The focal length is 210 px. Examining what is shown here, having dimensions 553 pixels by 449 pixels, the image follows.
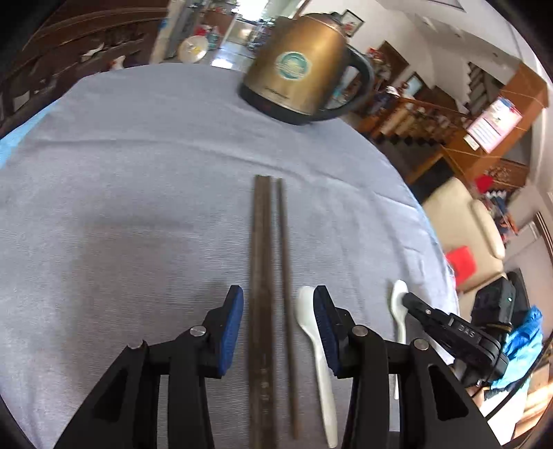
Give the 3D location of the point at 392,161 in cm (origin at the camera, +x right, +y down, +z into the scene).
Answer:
(151.4, -97.9, 232.6)

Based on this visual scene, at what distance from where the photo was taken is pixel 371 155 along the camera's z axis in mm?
475

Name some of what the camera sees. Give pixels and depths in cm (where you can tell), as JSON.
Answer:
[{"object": "cream sofa", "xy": [463, 228]}, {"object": "grey tablecloth", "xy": [138, 207], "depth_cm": 13.3}, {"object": "brass electric kettle", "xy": [304, 69], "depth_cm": 26.1}, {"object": "white spoon", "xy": [320, 352]}]

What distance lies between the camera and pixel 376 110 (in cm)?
248.7

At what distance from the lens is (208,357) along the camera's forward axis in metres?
0.065

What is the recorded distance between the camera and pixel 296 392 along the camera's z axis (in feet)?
0.394

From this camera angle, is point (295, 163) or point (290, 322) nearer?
point (290, 322)

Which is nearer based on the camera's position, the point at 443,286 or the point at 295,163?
the point at 295,163

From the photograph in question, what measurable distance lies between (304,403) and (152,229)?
0.544 feet

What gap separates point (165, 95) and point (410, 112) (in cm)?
333.5

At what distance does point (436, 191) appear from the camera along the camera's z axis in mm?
1488

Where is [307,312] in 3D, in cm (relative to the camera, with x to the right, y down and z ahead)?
(2.5, 5.9, 15.8)

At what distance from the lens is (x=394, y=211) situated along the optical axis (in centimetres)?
35.5

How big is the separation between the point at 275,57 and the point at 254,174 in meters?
0.234

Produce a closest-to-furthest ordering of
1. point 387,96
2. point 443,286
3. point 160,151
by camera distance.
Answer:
point 160,151 < point 443,286 < point 387,96

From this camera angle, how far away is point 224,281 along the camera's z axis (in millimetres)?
141

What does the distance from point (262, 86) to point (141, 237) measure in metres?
0.314

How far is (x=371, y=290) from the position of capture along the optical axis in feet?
0.690
